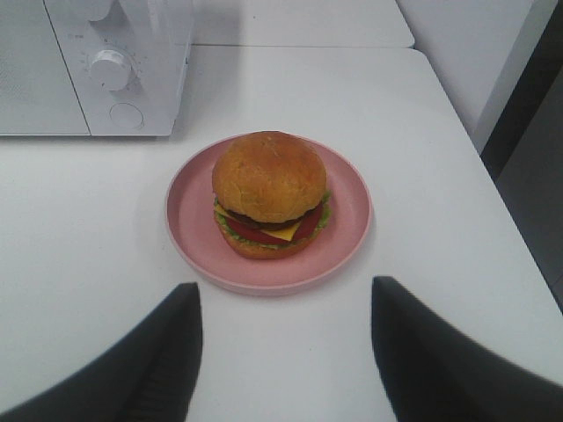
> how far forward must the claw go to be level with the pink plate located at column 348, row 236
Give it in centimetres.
Around 29.0 centimetres to go.
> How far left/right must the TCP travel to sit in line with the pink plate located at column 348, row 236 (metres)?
Something like 0.073 metres right.
